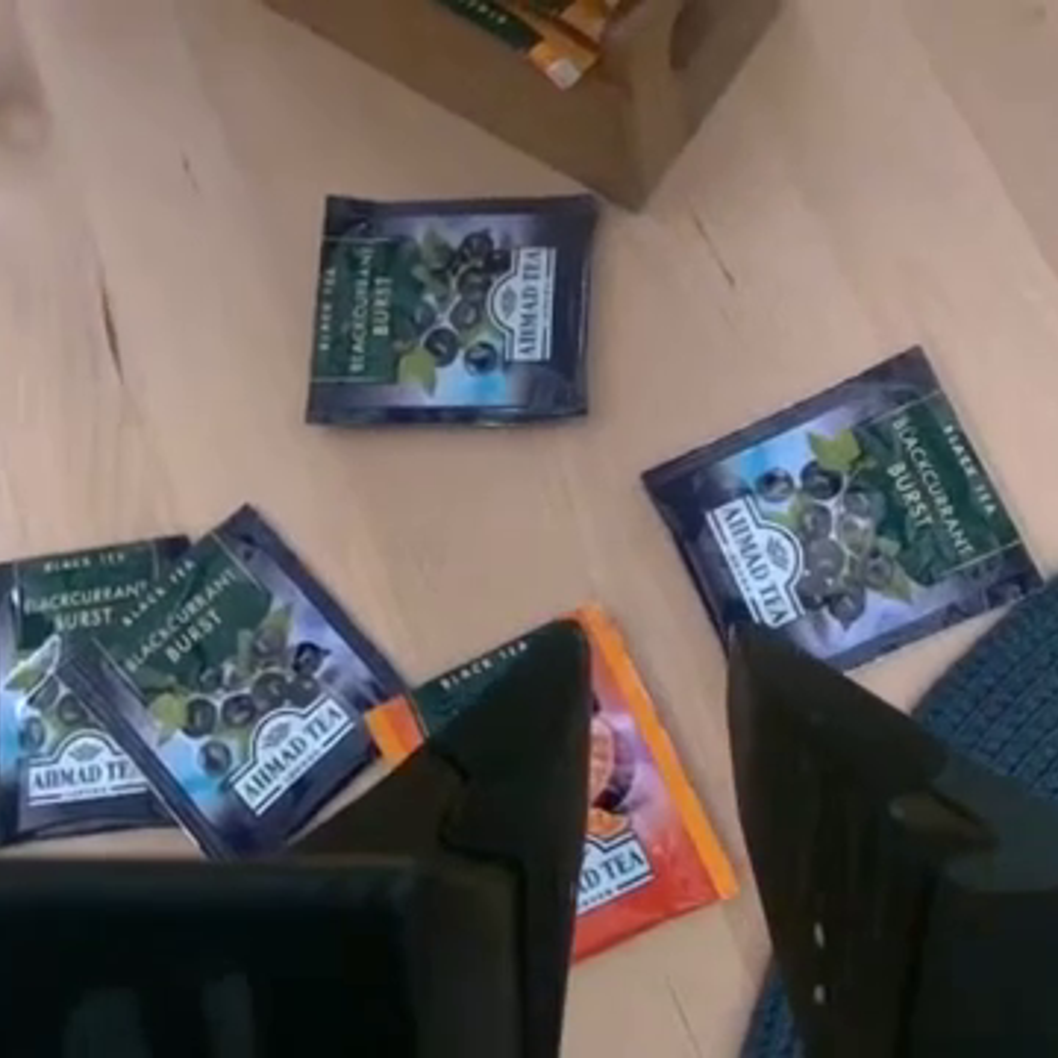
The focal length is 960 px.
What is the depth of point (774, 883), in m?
0.093
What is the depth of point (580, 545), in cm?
24.4
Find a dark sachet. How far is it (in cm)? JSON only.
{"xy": [454, 277], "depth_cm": 25.8}
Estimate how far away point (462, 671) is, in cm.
24.0
